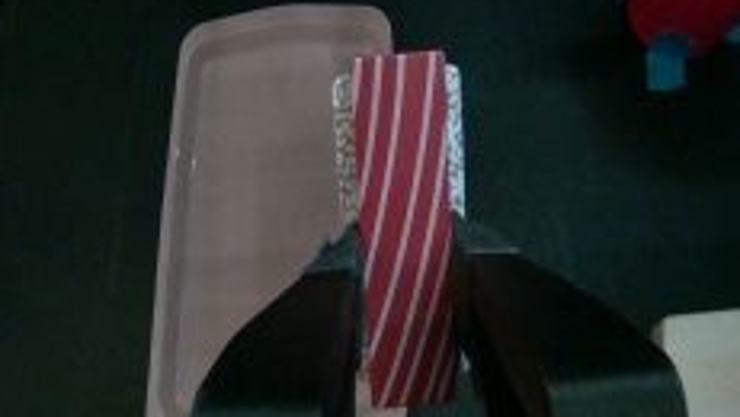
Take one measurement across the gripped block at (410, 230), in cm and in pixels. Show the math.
Physical span ≈ 2.0 cm
Opposite edges: (364, 232), (450, 229)
Span in the image = √((450 - 364)² + (232 - 229)²) = 86 px
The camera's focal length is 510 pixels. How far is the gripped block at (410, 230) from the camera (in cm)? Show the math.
Distance = focal length · physical span / span in the image = 510 · 2.0 / 86 = 11.9 cm
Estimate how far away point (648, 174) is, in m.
0.283
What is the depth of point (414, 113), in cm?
11.5
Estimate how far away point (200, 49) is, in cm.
32.5
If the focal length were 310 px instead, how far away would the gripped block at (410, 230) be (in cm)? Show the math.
Distance = focal length · physical span / span in the image = 310 · 2.0 / 86 = 7.2 cm
